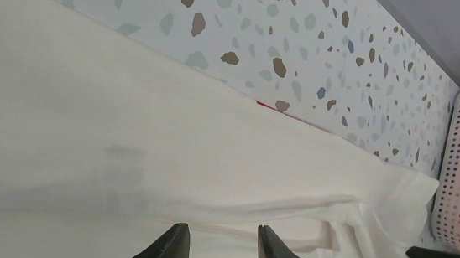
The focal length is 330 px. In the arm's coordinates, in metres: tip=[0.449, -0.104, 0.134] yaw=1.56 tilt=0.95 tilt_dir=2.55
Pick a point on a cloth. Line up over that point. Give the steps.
Cloth: pixel (88, 125)
Where the gripper would land: (128, 195)
Error right in the picture ≈ -0.027 m
Error up in the picture ≈ 0.051 m
Picture right, in the arm's axes = (cos(yaw), sin(yaw)) = (cos(1.56), sin(1.56)) = (0.011, 1.000)
Picture up, in the arm's axes = (-sin(yaw), cos(yaw)) = (-1.000, 0.011)
Move = error right × picture right + error up × picture up = -0.027 × (0.011, 1.000) + 0.051 × (-1.000, 0.011) = (-0.051, -0.026) m
Target = tip + move = (0.449, -0.104) + (-0.051, -0.026) = (0.398, -0.130) m
Length of the move = √((-0.051)² + (-0.026)²) = 0.057 m
Lined up before the move (within 0.02 m)? 0.057 ≥ 0.02, so no
